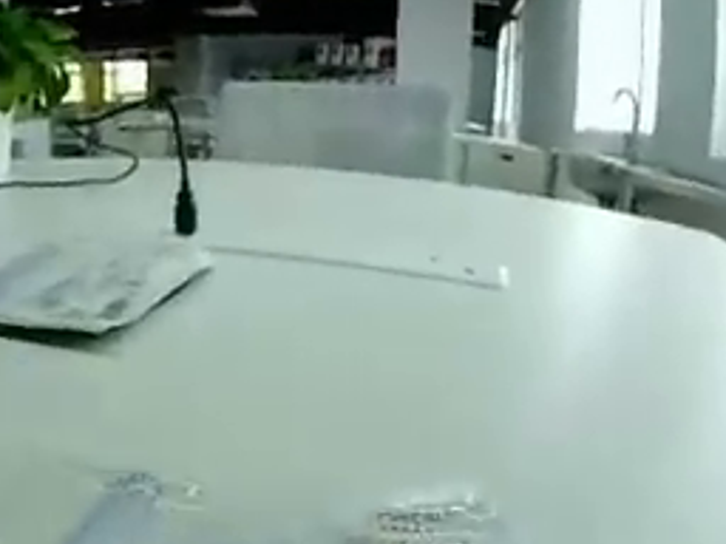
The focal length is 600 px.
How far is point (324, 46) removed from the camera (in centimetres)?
534.8

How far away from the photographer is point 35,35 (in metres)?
0.742

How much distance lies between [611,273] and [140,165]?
731 millimetres

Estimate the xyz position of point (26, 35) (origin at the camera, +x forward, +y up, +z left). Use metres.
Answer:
(0.729, 0.365, 0.460)

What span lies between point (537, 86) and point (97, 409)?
535.8cm

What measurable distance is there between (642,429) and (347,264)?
24.7 cm

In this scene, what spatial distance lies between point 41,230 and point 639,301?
0.510 meters

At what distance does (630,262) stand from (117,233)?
494mm

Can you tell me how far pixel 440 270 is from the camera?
0.449 metres

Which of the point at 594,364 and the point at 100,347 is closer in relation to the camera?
the point at 100,347

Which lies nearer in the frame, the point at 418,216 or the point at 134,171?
the point at 418,216

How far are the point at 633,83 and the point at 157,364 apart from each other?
3.066m

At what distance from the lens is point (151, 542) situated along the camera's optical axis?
14.7cm

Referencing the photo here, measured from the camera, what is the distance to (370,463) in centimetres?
20.1

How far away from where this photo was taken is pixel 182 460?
0.188 meters

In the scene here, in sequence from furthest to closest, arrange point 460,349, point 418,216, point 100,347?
point 418,216 > point 460,349 > point 100,347

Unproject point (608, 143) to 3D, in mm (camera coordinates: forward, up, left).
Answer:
(3045, 720, -1351)

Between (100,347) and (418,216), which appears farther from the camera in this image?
(418,216)

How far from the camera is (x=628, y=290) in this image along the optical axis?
0.468 m

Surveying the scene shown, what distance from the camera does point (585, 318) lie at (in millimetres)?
382

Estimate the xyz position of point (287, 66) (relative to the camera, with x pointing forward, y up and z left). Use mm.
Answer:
(5313, 1904, 615)

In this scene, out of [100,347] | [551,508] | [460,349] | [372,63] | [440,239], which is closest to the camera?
[551,508]

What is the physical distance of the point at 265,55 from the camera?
525.5 centimetres
